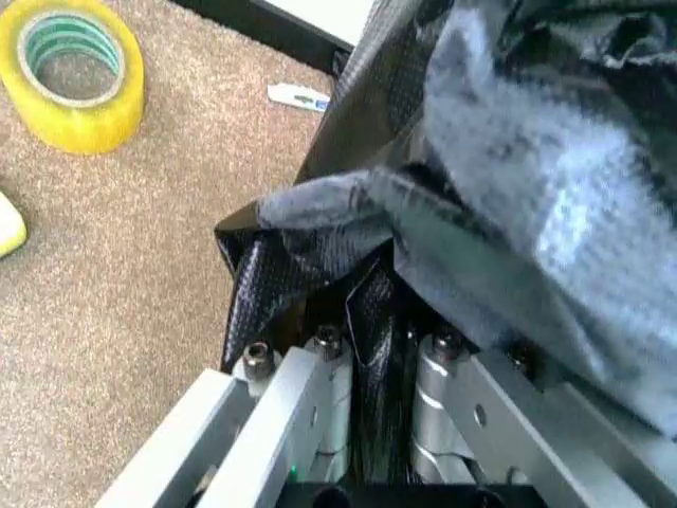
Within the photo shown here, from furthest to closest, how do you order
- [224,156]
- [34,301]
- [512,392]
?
[224,156] > [34,301] > [512,392]

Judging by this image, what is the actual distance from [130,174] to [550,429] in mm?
422

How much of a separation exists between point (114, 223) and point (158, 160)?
73mm

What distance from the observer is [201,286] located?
38.3 centimetres

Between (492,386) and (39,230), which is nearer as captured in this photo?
(492,386)

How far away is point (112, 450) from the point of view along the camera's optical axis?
31.3 centimetres

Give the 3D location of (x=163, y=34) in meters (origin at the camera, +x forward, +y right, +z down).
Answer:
(0.433, -0.220, -0.212)

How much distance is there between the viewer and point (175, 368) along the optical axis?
1.153 feet

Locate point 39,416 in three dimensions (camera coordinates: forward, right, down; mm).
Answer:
(296, -259, 105)

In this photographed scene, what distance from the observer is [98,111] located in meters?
0.343

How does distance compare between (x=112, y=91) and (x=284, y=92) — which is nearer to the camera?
(x=112, y=91)

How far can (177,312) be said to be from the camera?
0.365m

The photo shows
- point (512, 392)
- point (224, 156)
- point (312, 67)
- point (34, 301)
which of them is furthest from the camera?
point (312, 67)

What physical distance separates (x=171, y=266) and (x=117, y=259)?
5.1 centimetres

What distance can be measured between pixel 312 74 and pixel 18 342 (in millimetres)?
428

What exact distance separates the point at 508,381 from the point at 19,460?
38.3 centimetres

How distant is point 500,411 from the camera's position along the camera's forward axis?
0.070 metres

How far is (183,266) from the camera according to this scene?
0.380 metres

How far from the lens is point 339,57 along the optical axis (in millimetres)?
510

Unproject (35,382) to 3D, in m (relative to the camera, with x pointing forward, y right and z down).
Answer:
(0.300, -0.266, 0.084)

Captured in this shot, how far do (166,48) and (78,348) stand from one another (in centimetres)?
28.7

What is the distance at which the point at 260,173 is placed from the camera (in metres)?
0.451

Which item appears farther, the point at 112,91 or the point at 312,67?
the point at 312,67
